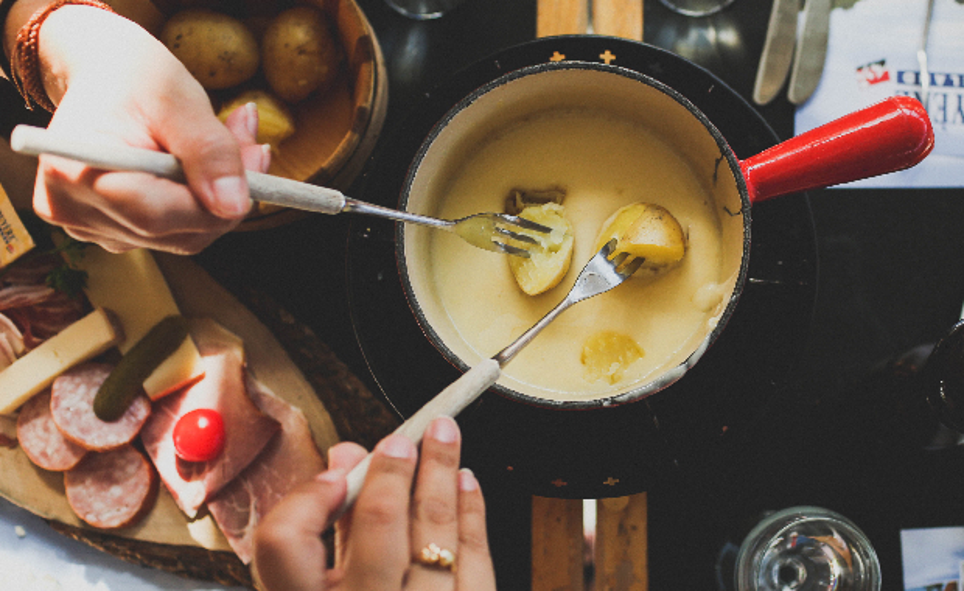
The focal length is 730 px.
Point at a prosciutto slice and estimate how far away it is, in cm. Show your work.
Position in the image: (220, 400)
Opposite edges: (187, 515), (230, 333)
Apparent size = √((230 − 187)² + (515 − 333)²) = 187 px
Physical size ≈ 12.3 cm
Depth = focal length × physical size ÷ apparent size = 730 × 12.3 ÷ 187 = 48.0 cm
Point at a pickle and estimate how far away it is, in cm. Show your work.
Position in the image: (139, 367)
Opposite edges: (97, 417), (182, 316)
Apparent size = √((182 − 97)² + (417 − 316)²) = 132 px
Physical size ≈ 8.5 cm
Depth = focal length × physical size ÷ apparent size = 730 × 8.5 ÷ 132 = 47.0 cm
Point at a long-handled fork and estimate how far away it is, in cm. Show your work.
Position in the image: (285, 190)
Opposite edges: (10, 139), (537, 241)
Apparent size = √((537 − 10)² + (241 − 139)²) = 537 px
Physical size ≈ 22.3 cm
Depth = focal length × physical size ÷ apparent size = 730 × 22.3 ÷ 537 = 30.3 cm
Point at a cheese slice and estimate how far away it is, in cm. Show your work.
Position in the image: (140, 310)
Opposite edges: (92, 244), (185, 384)
Apparent size = √((185 − 92)² + (384 − 244)²) = 168 px
Physical size ≈ 11.1 cm
Depth = focal length × physical size ÷ apparent size = 730 × 11.1 ÷ 168 = 48.2 cm
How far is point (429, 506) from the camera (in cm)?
33.3
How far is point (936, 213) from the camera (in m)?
0.48
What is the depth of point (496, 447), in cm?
42.2
